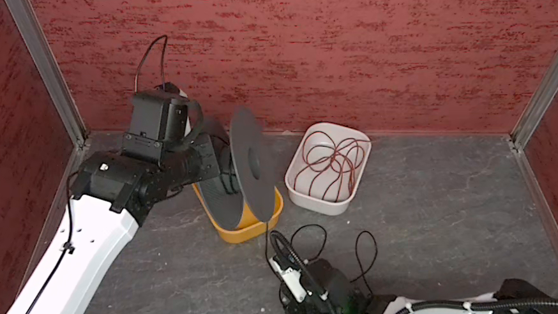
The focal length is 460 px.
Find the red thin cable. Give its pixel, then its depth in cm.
(332, 162), 117.5 cm
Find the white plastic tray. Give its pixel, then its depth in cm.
(328, 160), 117.9 cm
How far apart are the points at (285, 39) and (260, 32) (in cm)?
5.7
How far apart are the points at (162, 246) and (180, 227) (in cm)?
6.0
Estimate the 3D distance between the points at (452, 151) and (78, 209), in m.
0.993
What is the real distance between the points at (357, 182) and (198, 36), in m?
0.491
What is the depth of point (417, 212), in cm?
108.5
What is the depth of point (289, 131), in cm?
127.0
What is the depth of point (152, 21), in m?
1.013
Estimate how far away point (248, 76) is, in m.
1.120
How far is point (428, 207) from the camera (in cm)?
109.6
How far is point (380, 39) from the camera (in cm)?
103.4
